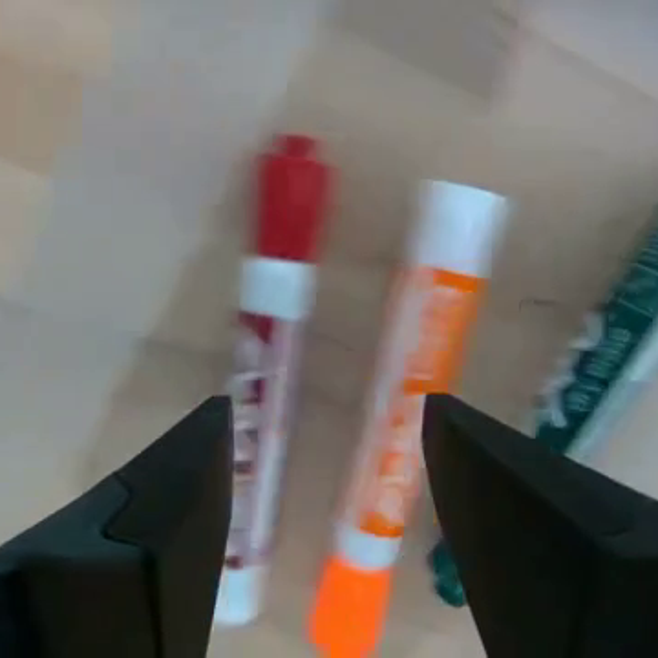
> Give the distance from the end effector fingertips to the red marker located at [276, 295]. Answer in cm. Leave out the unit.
4.4
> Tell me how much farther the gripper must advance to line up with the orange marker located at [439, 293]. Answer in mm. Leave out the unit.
35
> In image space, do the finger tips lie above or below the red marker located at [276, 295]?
below
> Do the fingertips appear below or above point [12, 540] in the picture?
above
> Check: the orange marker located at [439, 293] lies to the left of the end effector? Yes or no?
no
